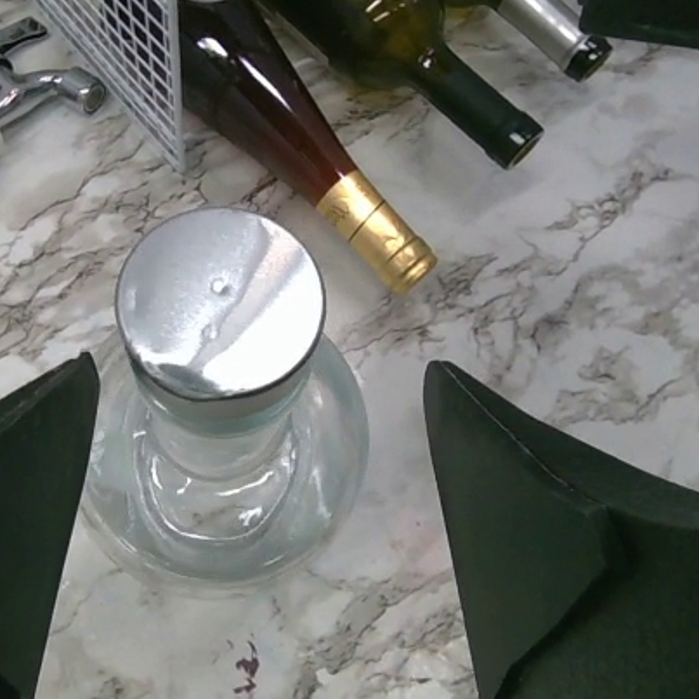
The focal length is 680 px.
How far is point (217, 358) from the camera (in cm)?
10.1
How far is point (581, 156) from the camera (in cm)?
42.9
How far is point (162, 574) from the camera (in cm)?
30.1
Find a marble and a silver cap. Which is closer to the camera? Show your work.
Marble: pixel (637, 283), depth: about 39.6 cm
Silver cap: pixel (221, 304), depth: about 10.4 cm
Depths: 10.4 < 39.6
Closer: silver cap
